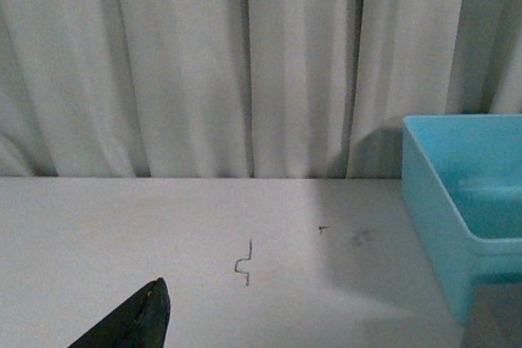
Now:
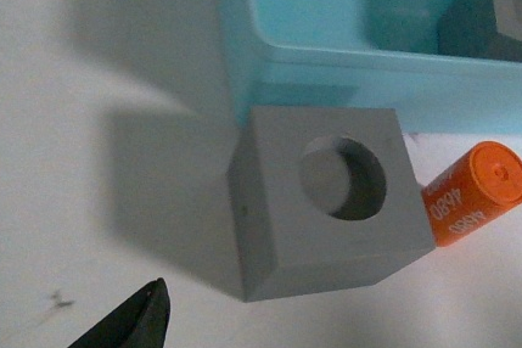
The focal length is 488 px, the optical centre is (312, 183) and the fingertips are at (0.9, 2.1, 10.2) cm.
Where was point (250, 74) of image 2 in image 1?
[465, 273]
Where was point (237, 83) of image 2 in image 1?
[452, 287]
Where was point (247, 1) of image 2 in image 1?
[456, 220]
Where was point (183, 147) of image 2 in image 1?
[420, 341]
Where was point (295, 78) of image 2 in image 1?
[502, 268]
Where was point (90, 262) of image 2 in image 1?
out of view
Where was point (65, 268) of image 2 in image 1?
out of view
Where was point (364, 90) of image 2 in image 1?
out of view
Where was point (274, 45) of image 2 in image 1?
[484, 241]
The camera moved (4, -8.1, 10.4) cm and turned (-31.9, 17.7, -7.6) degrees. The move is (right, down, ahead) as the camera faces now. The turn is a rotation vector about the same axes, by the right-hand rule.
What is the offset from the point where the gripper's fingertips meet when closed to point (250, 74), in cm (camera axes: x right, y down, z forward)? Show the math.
In image 1: (465, 273)
Lens distortion: small
With the camera's turn undone = (465, 273) rotated by (31.9, -17.7, 7.6) degrees = (315, 2)
Disparity in y = 2 − 74 = -72 px
Pixels from centre = 2 − 183 = -181 px
Depth = (focal length × move down − pixels from centre × move ahead) / disparity = (488 × (-8.1) − (-181) × 10.4) / (-72) = (-3952.8 − (-1882.4)) / (-72) = -2070.4 / (-72) = 28.8 cm
Right of the camera = (x − centre x) × depth / focal length = (250 − 312) × 28.8 / 488 = -3.7 cm
Down from the camera = (y − centre y) × depth / focal length = (74 − 183) × 28.8 / 488 = -6.4 cm
Offset = (right, down, depth) − fingertips = (-3.7, -6.4, 28.8) − (0.9, 2.1, 10.2) = (-4.6, -8.5, 18.6) cm
Between the fingers? no
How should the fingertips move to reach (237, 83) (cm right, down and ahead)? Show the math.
In image 1: (452, 287)
Lens distortion: small
With the camera's turn undone = (452, 287) rotated by (31.9, -17.7, 7.6) degrees = (300, 14)
Disparity in y = 14 − 83 = -69 px
Pixels from centre = 14 − 183 = -169 px
Depth = (focal length × move down − pixels from centre × move ahead) / disparity = (488 × (-8.1) − (-169) × 10.4) / (-69) = (-3952.8 − (-1757.6)) / (-69) = -2195.2 / (-69) = 31.8 cm
Right of the camera = (x − centre x) × depth / focal length = (237 − 312) × 31.8 / 488 = -4.9 cm
Down from the camera = (y − centre y) × depth / focal length = (83 − 183) × 31.8 / 488 = -6.5 cm
Offset = (right, down, depth) − fingertips = (-4.9, -6.5, 31.8) − (0.9, 2.1, 10.2) = (-5.8, -8.6, 21.6) cm
Between the fingers? no
